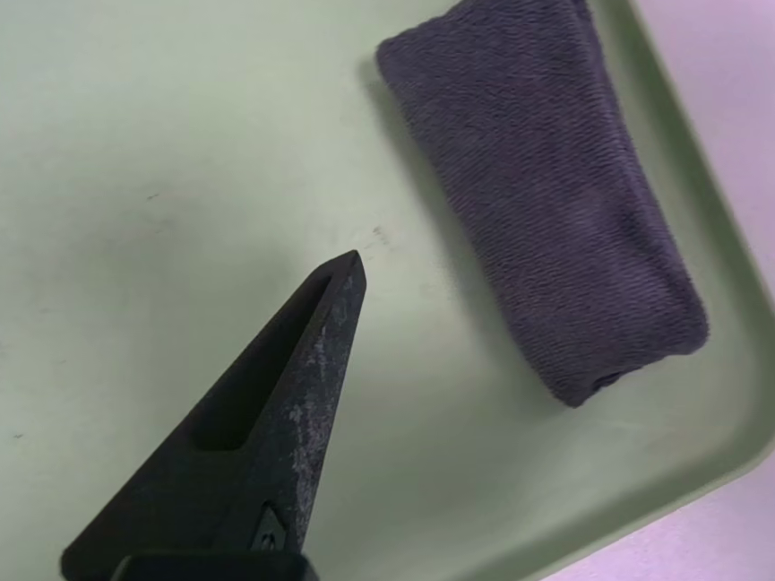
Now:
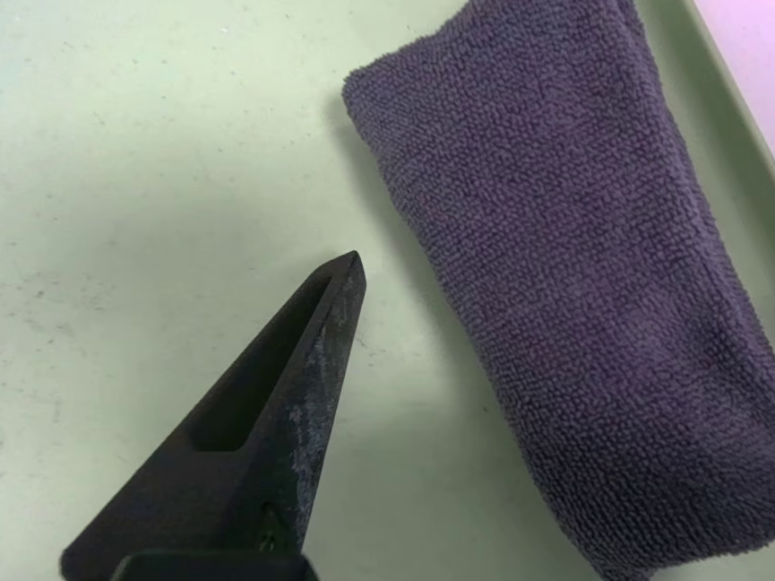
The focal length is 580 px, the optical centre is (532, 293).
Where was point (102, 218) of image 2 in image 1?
[193, 144]
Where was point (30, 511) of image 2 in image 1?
[146, 351]
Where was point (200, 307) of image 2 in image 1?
[266, 211]
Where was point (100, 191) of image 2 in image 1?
[191, 125]
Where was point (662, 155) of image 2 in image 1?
[595, 98]
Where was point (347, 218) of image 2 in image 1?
[374, 150]
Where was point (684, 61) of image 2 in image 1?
[628, 42]
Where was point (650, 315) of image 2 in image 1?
[586, 204]
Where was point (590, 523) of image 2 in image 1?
[546, 350]
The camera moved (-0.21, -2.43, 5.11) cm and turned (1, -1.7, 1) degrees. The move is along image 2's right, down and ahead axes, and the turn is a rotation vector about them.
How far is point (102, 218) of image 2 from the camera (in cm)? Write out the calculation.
Match in image 1: (193, 144)
Lens distortion: small
Corrected for the turn = (193, 144) rotated by (-1, 1.7, -1) degrees = (215, 163)
Parallax in x = 215 - 102 = 113 px
Pixels from centre = 215 - 532 = -317 px
Depth = (focal length * move right - pixels from centre * move ahead) / parallax = (580 * (-0.21) - (-317) * 5.11) / 113 = (-121.8 - (-1619.87)) / 113 = 1498.07 / 113 = 13.3 cm
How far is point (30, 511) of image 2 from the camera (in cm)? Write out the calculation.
Match in image 1: (146, 351)
Lens distortion: small
Corrected for the turn = (146, 351) rotated by (-1, 1.7, -1) degrees = (171, 367)
Parallax in y = 367 - 511 = -144 px
Pixels from centre = 367 - 293 = 74 px
Depth = (focal length * move down - pixels from centre * move ahead) / parallax = (580 * (-2.43) - 74 * 5.11) / (-144) = (-1409.4 - 378.14) / (-144) = -1787.54 / (-144) = 12.4 cm
